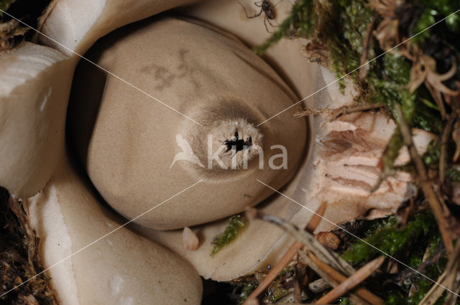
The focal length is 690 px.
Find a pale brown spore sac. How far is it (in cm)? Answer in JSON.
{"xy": [173, 141], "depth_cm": 7.4}
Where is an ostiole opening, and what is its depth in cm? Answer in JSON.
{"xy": [233, 144], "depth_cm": 7.3}
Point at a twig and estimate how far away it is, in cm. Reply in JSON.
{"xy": [425, 180], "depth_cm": 6.3}
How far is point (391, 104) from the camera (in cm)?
6.9
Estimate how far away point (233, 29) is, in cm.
9.1
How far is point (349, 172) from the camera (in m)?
0.07
